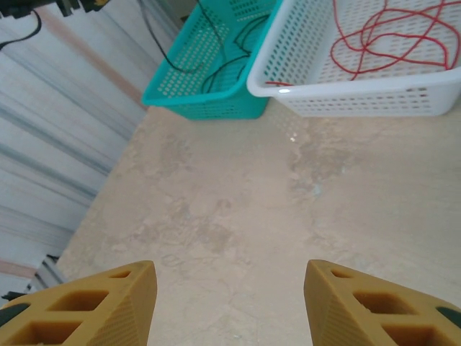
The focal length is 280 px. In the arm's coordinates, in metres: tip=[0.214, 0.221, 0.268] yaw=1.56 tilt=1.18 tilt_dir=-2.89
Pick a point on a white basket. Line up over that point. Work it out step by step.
White basket: pixel (293, 57)
Going straight down, the gripper lands at: (377, 342)
Offset right in the picture ≈ -0.002 m
Offset up in the picture ≈ 0.380 m
Picture right, in the arm's axes = (cos(yaw), sin(yaw)) = (cos(1.56), sin(1.56)) = (0.011, 1.000)
Picture up, in the arm's axes = (-sin(yaw), cos(yaw)) = (-1.000, 0.011)
Move = offset right × picture right + offset up × picture up = -0.002 × (0.011, 1.000) + 0.380 × (-1.000, 0.011) = (-0.380, 0.002) m
Goal = tip + move = (0.214, 0.221) + (-0.380, 0.002) = (-0.166, 0.223) m
Distance to move = √((-0.380)² + 0.002²) = 0.380 m
Lined up to begin with (within 0.02 m)? 0.380 ≥ 0.02, so no
